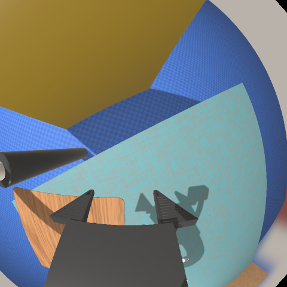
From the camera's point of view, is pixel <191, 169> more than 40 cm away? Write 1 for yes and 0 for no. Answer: 0
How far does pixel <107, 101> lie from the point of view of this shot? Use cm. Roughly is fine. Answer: About 90 cm from the camera.
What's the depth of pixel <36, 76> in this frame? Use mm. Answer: It's roughly 269 mm from the lens.
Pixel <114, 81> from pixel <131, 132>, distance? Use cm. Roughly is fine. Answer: Around 50 cm, point to point.
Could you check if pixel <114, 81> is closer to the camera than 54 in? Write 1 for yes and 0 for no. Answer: 1
